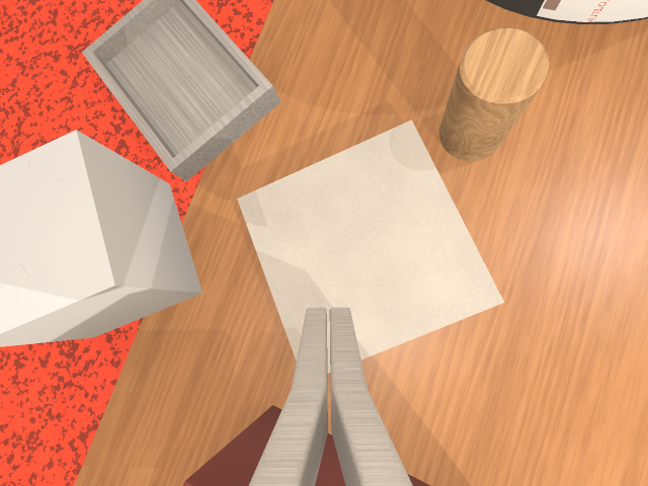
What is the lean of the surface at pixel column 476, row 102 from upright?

around 1°

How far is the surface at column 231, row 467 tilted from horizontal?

around 90°

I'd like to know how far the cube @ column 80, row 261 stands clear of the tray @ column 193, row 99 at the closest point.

around 0.6 cm

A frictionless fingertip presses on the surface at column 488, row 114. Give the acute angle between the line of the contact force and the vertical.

around 90°

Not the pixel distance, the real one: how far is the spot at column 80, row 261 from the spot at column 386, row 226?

around 9.5 cm

